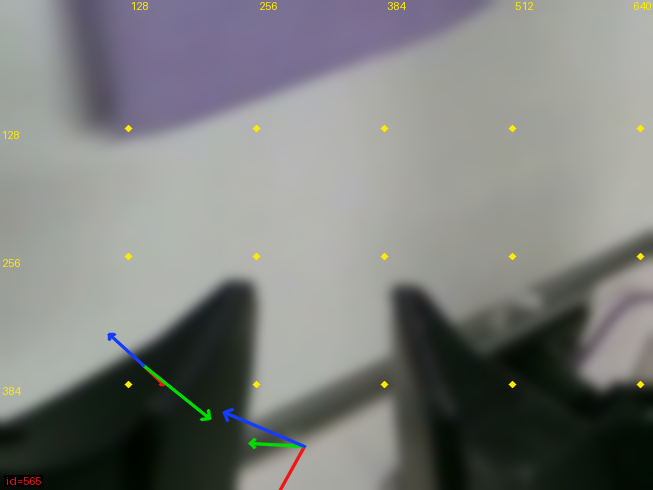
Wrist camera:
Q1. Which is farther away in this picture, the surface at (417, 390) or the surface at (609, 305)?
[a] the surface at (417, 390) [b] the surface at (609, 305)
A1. b

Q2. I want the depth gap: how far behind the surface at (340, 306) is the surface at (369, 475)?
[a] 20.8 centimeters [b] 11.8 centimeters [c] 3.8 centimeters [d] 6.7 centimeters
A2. b

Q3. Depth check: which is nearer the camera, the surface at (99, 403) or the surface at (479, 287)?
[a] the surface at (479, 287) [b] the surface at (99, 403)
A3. b

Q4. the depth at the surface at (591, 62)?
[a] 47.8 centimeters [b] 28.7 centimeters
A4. a

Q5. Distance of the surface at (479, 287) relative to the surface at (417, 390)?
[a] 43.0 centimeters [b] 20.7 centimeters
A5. a

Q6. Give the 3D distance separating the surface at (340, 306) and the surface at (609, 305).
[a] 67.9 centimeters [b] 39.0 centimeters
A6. b

